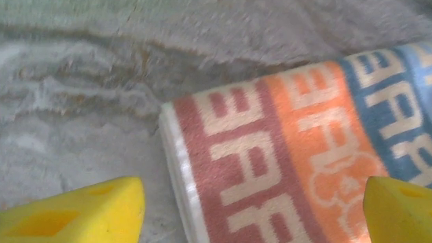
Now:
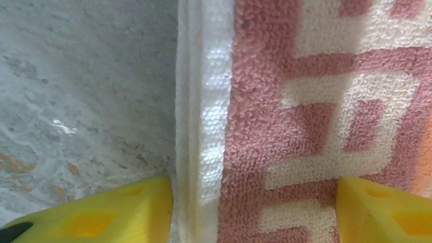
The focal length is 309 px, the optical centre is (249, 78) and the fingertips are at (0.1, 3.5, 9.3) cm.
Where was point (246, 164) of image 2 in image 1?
[208, 191]
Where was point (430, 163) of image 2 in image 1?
[303, 169]
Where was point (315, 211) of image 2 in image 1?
[256, 212]
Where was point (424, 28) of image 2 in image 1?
[256, 111]
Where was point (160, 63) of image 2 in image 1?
[161, 171]
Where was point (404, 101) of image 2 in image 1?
[269, 143]
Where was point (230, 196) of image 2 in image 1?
[207, 211]
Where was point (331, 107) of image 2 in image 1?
[236, 155]
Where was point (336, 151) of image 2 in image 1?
[251, 177]
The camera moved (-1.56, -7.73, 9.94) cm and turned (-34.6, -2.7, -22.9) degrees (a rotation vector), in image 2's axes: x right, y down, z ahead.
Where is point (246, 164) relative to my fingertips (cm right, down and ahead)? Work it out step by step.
Same point in image 1: (208, 191)
Lens distortion: small
Without the rotation = (208, 191) rotated by (34.6, 2.7, 22.9) degrees = (221, -19)
Parallax in y = -19 - 164 = -183 px
Pixels from centre = -19 - 78 = -97 px
Depth = (focal length × move down - pixels from centre × move ahead) / parallax = (309 × (-7.73) - (-97) × 9.94) / (-183) = (-2388.57 - (-964.18)) / (-183) = -1424.39 / (-183) = 7.8 cm
Right of the camera = (x - centre x) × depth / focal length = (246 - 249) × 7.8 / 309 = -0.1 cm
Down from the camera = (y - centre y) × depth / focal length = (164 - 78) × 7.8 / 309 = 2.2 cm
Offset = (right, down, depth) - fingertips = (-0.1, 2.2, 7.8) - (0.1, 3.5, 9.3) = (-0.2, -1.3, -1.5) cm
Is that point where the fingertips would close? no
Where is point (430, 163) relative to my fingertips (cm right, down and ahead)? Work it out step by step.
Same point in image 1: (303, 169)
Lens distortion: small
Without the rotation = (303, 169) rotated by (34.6, 2.7, 22.9) degrees = (316, -1)
Parallax in y = -1 - 163 = -164 px
Pixels from centre = -1 - 78 = -79 px
Depth = (focal length × move down - pixels from centre × move ahead) / parallax = (309 × (-7.73) - (-79) × 9.94) / (-164) = (-2388.57 - (-785.26)) / (-164) = -1603.31 / (-164) = 9.8 cm
Right of the camera = (x - centre x) × depth / focal length = (430 - 249) × 9.8 / 309 = 5.7 cm
Down from the camera = (y - centre y) × depth / focal length = (163 - 78) × 9.8 / 309 = 2.7 cm
Offset = (right, down, depth) - fingertips = (5.7, 2.7, 9.8) - (0.1, 3.5, 9.3) = (5.6, -0.8, 0.5) cm
Is that point where the fingertips would close? no
